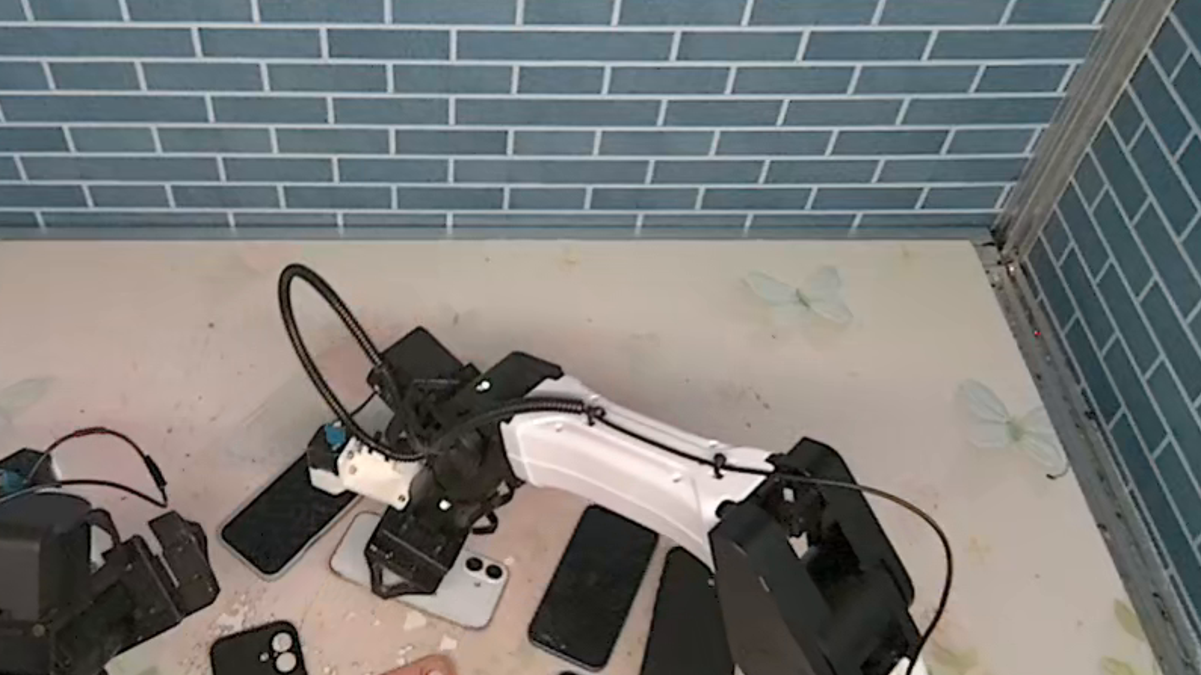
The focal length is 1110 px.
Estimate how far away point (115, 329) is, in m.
1.169
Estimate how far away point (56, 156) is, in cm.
118.9
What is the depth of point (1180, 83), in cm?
101.2
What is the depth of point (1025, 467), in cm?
105.6
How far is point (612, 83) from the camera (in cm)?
111.7
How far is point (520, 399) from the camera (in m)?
0.735
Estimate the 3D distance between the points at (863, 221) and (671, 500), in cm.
75.9
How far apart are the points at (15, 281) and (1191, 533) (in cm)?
118.8
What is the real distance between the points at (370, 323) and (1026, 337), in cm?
70.0
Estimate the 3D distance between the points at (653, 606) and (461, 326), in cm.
35.3
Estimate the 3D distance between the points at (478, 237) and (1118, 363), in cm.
66.0
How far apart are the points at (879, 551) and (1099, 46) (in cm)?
72.6
